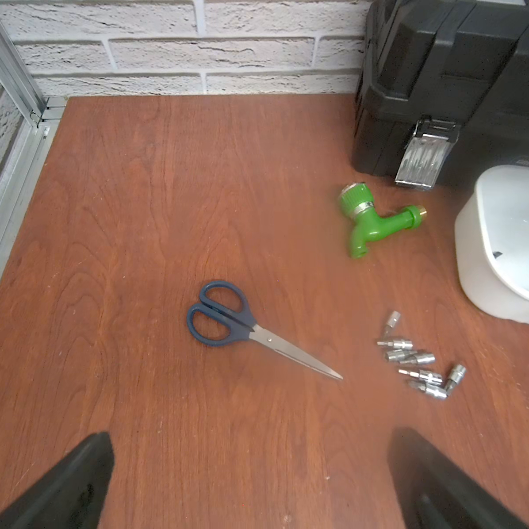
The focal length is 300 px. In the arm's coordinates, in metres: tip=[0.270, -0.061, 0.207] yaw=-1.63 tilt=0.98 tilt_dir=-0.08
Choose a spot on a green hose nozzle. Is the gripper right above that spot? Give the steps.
Green hose nozzle: at (373, 227)
Spot straight below the gripper: (249, 446)
Offset right in the image ≈ 0.144 m
Offset up in the image ≈ 0.209 m
Image right, in the arm's axes = (cos(yaw), sin(yaw)) = (cos(-1.63), sin(-1.63)) = (-0.059, -0.998)
Image up, in the arm's axes = (-sin(yaw), cos(yaw)) = (0.998, -0.059)
Move = offset right · image right + offset up · image up = 0.144 · (-0.059, -0.998) + 0.209 · (0.998, -0.059) = (0.200, -0.156) m
New position = tip + move = (0.270, -0.061) + (0.200, -0.156) = (0.470, -0.217) m
Length of the move = √(0.200² + (-0.156)²) = 0.254 m
Lined up (within 0.02 m)? 0.254 ≥ 0.02, so no
